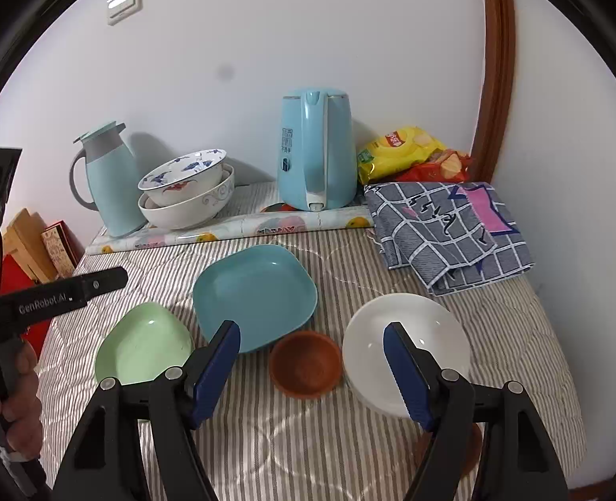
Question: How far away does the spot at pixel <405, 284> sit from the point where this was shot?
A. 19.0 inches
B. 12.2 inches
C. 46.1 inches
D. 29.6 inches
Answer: B. 12.2 inches

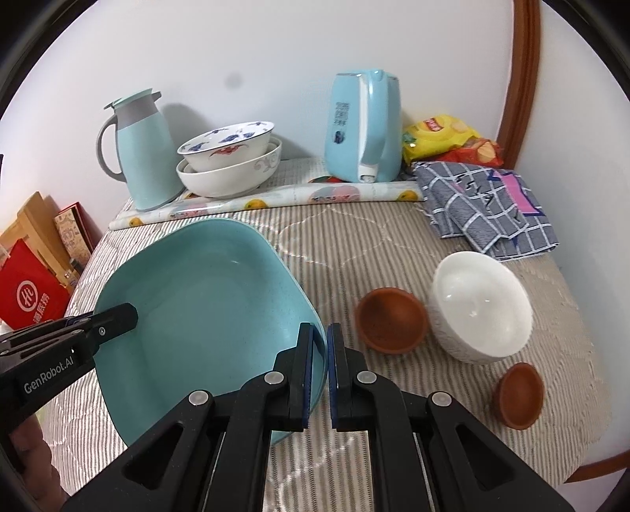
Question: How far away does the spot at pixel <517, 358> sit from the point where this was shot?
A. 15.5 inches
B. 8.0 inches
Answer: B. 8.0 inches

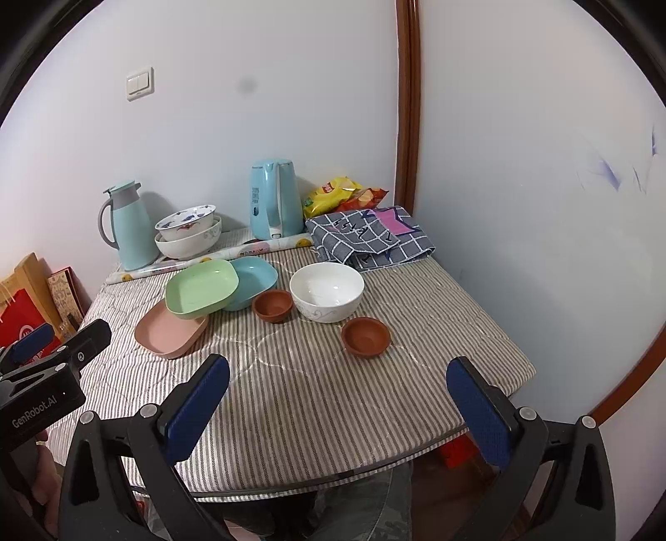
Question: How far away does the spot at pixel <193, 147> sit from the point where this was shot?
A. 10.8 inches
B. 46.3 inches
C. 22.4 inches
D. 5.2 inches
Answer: C. 22.4 inches

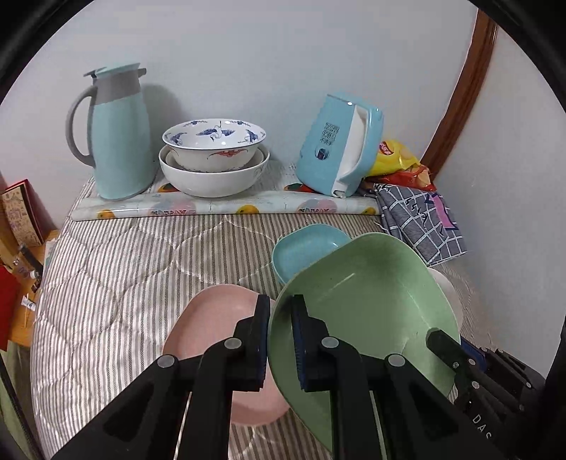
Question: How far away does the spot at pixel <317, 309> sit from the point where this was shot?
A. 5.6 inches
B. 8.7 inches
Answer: A. 5.6 inches

